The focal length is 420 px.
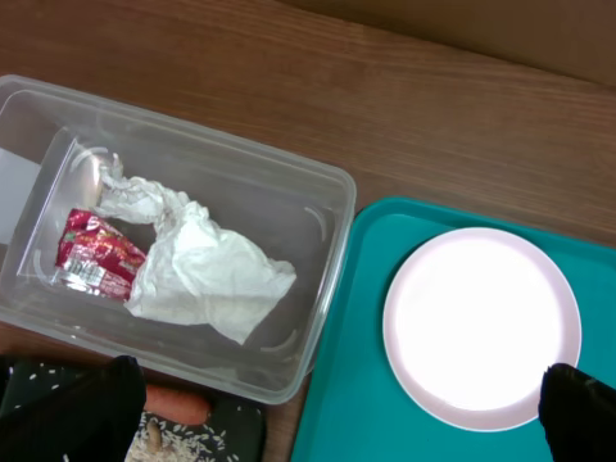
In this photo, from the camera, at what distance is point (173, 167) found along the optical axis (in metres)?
0.44

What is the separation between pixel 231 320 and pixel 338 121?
0.757 feet

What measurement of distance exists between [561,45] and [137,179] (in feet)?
1.43

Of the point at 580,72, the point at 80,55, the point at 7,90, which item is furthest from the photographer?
the point at 80,55

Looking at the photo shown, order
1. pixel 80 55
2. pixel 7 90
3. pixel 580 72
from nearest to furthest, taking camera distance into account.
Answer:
pixel 7 90, pixel 580 72, pixel 80 55

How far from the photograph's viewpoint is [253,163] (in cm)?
38.5

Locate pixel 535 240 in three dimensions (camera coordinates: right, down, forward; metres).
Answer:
(0.229, 0.010, 0.399)

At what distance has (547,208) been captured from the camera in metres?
0.41

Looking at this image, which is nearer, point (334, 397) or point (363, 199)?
point (334, 397)

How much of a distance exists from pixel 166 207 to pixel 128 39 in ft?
0.71

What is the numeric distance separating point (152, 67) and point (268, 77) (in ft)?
0.42

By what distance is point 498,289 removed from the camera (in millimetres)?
395

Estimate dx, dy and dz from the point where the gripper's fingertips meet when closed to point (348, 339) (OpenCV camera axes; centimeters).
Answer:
(3.3, 7.1, 30.8)

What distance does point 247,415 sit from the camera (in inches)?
15.63

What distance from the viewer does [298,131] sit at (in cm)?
44.7

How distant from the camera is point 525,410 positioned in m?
0.37

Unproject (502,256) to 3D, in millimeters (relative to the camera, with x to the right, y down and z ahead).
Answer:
(192, 25, 396)

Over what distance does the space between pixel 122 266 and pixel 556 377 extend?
39.1cm

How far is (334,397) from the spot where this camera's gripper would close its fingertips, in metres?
0.33

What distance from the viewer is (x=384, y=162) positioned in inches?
17.08

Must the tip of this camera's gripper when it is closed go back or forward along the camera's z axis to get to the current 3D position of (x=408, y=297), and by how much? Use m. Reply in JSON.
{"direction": "forward", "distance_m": 0.302}

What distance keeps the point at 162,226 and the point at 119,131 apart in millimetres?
113

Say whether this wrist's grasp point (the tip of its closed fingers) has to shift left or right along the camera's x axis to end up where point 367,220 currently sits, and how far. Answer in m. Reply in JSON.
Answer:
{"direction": "right", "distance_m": 0.053}

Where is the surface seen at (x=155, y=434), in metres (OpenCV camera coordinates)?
(-0.141, 0.190, 0.400)

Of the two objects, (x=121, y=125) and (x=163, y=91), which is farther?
(x=163, y=91)

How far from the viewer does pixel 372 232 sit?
1.369 feet
